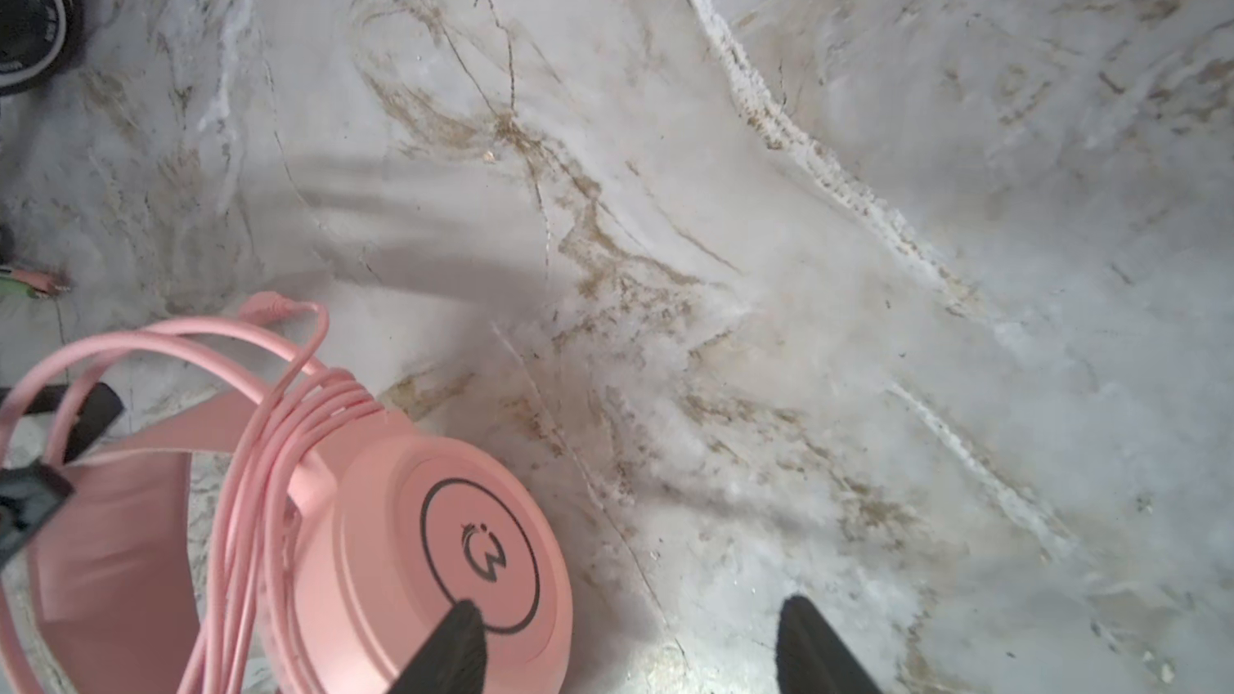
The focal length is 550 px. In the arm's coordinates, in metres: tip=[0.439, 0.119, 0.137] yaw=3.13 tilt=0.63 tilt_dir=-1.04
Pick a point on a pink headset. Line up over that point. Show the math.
Pink headset: pixel (374, 524)
Spot straight below the gripper: (735, 477)
Offset right in the picture ≈ -0.086 m
Offset up in the picture ≈ 0.000 m
Picture right, in the arm's axes = (cos(yaw), sin(yaw)) = (cos(3.13), sin(3.13)) = (-1.000, 0.012)
Picture up, in the arm's axes = (-sin(yaw), cos(yaw)) = (-0.012, -1.000)
Move = offset right · picture right + offset up · picture up = -0.086 · (-1.000, 0.012) + 0.000 · (-0.012, -1.000) = (0.086, -0.001) m
Goal = tip + move = (0.439, 0.119) + (0.086, -0.001) = (0.525, 0.118) m
Distance to move = √(0.086² + (-0.001)²) = 0.086 m
Lined up before moving (within 0.02 m)? 0.086 ≥ 0.02, so no
